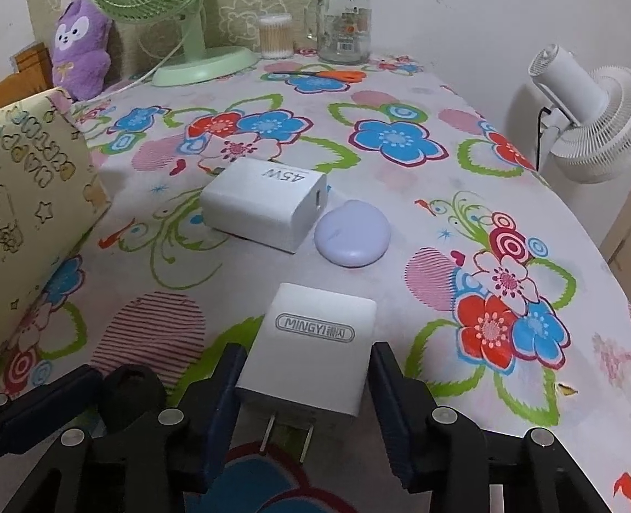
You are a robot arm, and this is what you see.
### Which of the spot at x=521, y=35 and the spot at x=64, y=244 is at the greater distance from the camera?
spot at x=521, y=35

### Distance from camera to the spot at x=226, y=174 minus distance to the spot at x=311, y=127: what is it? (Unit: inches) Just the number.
-4

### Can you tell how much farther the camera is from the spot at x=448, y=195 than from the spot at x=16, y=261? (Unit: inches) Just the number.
3

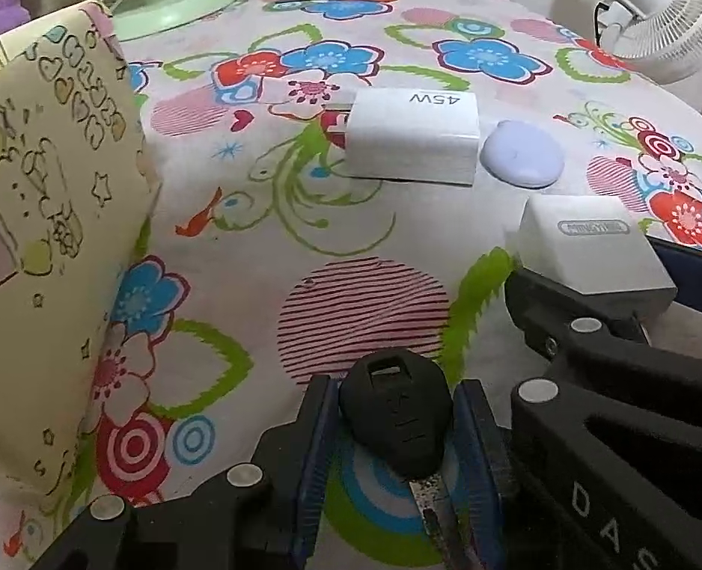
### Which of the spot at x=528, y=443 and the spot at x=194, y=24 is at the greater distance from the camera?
spot at x=194, y=24

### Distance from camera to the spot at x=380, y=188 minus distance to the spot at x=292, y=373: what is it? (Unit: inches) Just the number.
2

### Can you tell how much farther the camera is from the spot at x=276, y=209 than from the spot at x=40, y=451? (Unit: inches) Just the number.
4

